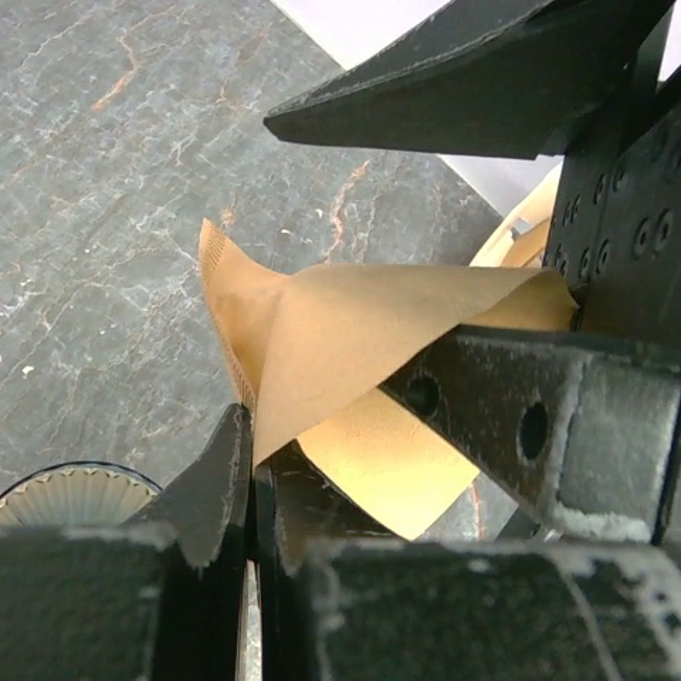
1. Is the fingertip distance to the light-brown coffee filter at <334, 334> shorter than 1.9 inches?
yep
